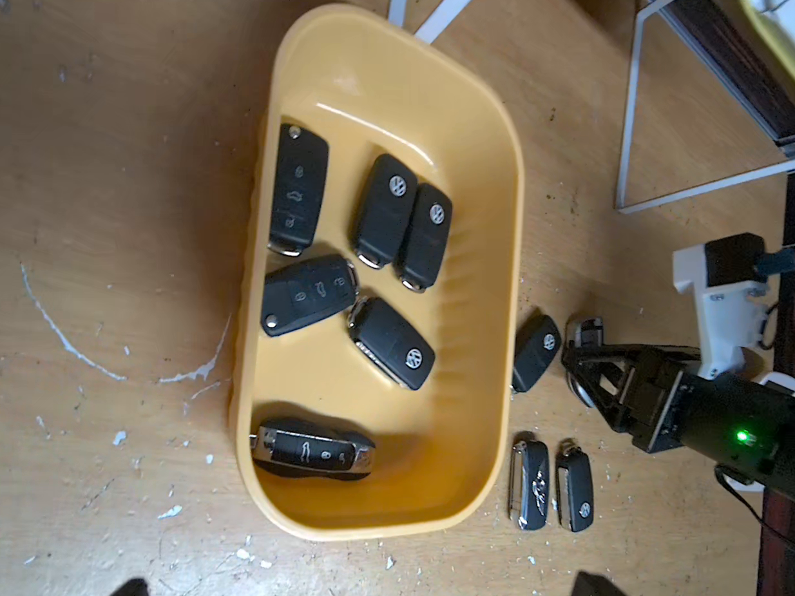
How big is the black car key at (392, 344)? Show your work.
Actual size ≈ 6.8 cm
Opposite edges: (354, 307), (426, 376)
Apparent size = sqrt((426 - 354)^2 + (376 - 307)^2) = 100 px
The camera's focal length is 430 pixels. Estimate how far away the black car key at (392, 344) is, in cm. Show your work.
Distance from the camera = focal length * actual size / apparent size = 430 * 6.8 / 100 = 29.2 cm
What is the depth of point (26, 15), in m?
0.205
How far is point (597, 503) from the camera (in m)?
0.433
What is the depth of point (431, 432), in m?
0.313
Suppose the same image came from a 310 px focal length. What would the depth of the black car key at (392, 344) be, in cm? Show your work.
Distance from the camera = focal length * actual size / apparent size = 310 * 6.8 / 100 = 21.1 cm
